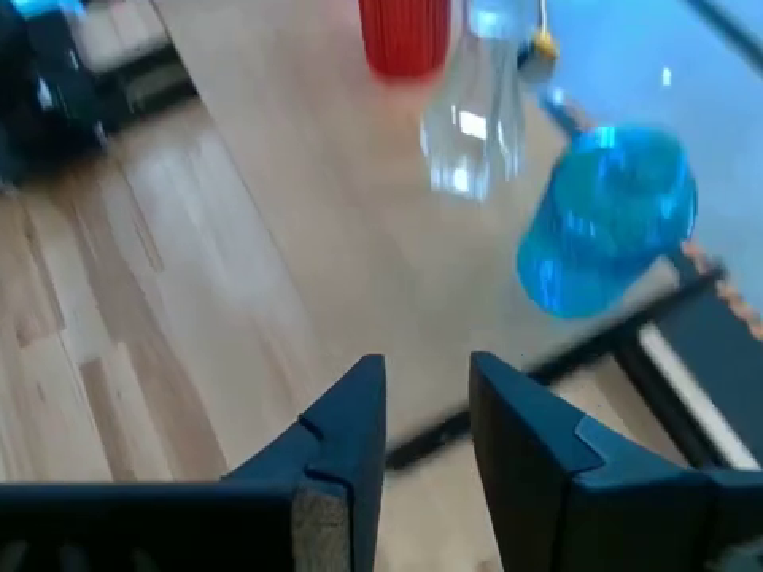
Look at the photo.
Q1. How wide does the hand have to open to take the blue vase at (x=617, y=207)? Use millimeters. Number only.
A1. 57

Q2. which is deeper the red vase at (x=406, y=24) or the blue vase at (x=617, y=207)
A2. red vase

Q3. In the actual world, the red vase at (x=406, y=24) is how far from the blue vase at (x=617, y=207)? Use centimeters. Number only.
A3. 18.2

